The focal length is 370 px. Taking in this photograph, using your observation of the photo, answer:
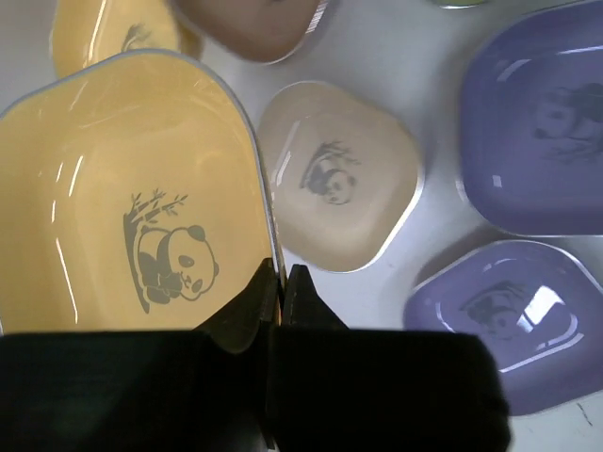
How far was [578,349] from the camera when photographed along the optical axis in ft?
0.99

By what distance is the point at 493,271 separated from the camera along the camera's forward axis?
0.31 m

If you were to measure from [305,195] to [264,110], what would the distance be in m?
0.09

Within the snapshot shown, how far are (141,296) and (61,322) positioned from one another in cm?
4.2

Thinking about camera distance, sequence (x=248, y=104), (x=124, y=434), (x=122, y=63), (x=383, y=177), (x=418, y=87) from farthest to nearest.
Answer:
(x=248, y=104) → (x=383, y=177) → (x=418, y=87) → (x=122, y=63) → (x=124, y=434)

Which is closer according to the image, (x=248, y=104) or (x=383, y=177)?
(x=383, y=177)

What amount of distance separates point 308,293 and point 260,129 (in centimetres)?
24.9

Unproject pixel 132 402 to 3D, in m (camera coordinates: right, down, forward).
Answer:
(-0.014, 0.014, 0.031)

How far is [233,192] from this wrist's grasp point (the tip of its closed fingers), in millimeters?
42

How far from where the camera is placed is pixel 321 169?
0.34m

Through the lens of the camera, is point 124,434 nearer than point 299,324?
Yes

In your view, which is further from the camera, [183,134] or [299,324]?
[183,134]

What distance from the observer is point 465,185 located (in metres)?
0.27

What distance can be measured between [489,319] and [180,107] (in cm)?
30.3

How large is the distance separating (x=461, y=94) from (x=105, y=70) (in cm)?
21.6

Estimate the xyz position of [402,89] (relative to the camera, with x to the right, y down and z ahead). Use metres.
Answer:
(0.080, -0.110, 0.291)

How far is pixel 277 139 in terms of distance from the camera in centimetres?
33.9

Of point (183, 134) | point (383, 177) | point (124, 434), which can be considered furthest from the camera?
point (383, 177)

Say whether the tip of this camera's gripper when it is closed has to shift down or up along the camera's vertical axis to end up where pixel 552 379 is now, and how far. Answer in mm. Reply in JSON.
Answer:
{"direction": "down", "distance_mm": 110}

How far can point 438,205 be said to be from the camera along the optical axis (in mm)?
309

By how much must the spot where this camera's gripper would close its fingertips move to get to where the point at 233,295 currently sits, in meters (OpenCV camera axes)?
(-0.025, 0.013, 0.018)

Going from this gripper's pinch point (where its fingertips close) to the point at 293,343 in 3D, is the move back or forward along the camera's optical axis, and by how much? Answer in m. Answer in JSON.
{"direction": "back", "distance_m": 0.114}

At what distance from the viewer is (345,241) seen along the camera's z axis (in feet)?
1.14

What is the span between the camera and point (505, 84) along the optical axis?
10.39 inches

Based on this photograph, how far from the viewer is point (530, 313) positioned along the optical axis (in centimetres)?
30.8

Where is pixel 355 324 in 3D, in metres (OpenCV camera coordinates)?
(0.055, 0.097, 0.377)

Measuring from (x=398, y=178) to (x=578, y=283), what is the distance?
163 millimetres
